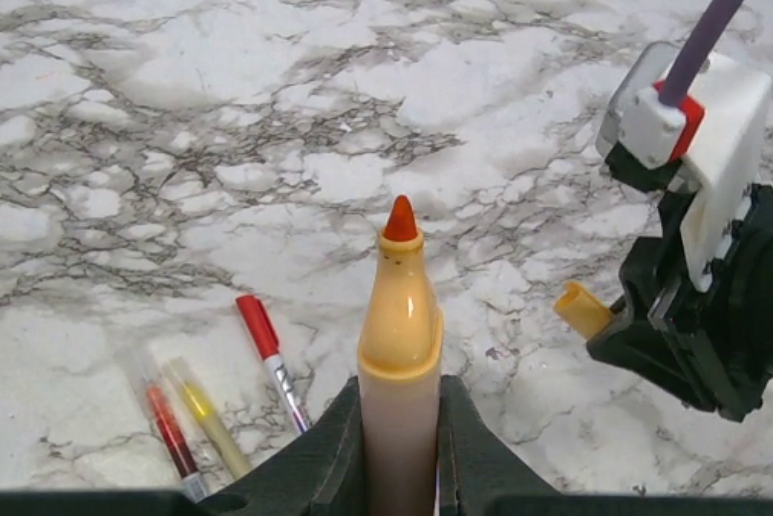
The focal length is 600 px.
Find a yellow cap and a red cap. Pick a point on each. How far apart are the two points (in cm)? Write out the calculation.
Yellow cap: at (577, 306), depth ≈ 33.9 cm
Red cap: at (251, 306), depth ≈ 36.4 cm
Offset in the image plane ≈ 19.2 cm
Depth offset = 36.4 - 33.9 = 2.5 cm
Straight-line distance = √(offset in the image plane² + depth offset²) = √(19.2² + 2.5²) = 19.4 cm
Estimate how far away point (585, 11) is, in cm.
56.4
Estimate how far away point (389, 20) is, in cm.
49.1
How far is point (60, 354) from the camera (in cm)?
33.4
